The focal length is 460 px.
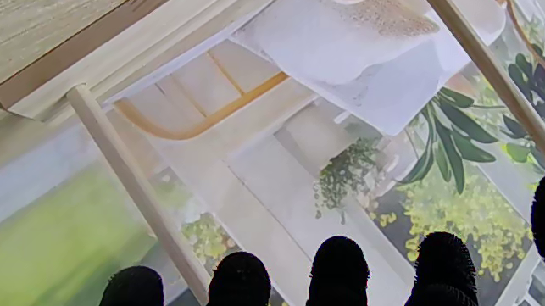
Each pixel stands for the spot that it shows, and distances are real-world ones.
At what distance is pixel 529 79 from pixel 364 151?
294 millimetres

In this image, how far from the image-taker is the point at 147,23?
322 millimetres

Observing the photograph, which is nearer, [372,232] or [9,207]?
[9,207]

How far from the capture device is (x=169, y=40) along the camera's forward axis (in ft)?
1.221

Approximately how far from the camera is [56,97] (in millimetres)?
334

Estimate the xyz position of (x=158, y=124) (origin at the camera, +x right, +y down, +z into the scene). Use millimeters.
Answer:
(-117, -31, 504)

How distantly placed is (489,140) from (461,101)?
0.064 m

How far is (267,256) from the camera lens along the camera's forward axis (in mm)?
476

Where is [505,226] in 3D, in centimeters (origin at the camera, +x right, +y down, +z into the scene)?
(28.8, 9.1, 54.5)

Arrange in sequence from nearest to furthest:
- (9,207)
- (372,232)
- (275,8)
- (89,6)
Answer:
(89,6), (9,207), (372,232), (275,8)

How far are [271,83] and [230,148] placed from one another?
0.095m

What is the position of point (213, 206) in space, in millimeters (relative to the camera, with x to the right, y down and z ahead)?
(-58, 54, 484)

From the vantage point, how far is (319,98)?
0.549 m

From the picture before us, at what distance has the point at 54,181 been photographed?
467 millimetres

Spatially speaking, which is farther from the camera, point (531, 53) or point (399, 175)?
point (531, 53)

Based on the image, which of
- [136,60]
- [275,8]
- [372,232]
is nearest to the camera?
[136,60]

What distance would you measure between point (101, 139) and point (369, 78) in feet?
1.129

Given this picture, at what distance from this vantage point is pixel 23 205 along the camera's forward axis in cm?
45.7

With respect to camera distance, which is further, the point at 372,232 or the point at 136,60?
the point at 372,232

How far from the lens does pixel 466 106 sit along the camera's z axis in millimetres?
594

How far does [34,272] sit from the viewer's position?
441 mm

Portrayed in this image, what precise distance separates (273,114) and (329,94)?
7.5 cm

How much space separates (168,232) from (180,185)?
0.519 ft
